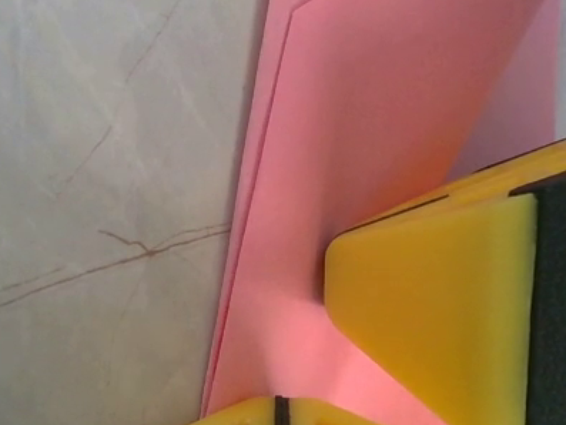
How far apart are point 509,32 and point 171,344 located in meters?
0.104

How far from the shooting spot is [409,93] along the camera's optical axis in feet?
0.358

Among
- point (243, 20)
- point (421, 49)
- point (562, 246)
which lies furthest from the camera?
point (421, 49)

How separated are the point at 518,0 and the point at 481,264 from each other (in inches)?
3.49

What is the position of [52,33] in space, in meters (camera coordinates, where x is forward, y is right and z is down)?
(0.068, -0.028, -0.022)

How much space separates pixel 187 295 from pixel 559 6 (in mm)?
126

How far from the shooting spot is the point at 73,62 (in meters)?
0.070

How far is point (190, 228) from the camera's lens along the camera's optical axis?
0.082 metres

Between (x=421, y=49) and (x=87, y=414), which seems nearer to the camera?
(x=87, y=414)

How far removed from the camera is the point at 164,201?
7.9 centimetres

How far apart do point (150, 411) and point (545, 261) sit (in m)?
0.057

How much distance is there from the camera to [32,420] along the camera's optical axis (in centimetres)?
7.0

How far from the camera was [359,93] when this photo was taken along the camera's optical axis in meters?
0.100

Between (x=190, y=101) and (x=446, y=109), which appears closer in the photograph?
(x=190, y=101)

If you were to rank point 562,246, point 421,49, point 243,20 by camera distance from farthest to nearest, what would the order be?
point 421,49 > point 243,20 > point 562,246

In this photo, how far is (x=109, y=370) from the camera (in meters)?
0.076

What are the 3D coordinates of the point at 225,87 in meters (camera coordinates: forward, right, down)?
(0.084, -0.009, -0.019)

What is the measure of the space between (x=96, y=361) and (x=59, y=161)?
0.027m

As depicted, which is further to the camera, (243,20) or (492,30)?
(492,30)

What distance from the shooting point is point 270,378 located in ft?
0.309

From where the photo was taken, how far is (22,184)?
67 millimetres

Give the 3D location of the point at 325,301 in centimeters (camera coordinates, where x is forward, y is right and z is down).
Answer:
(9.7, 0.7, 1.5)

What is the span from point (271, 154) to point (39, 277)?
39mm
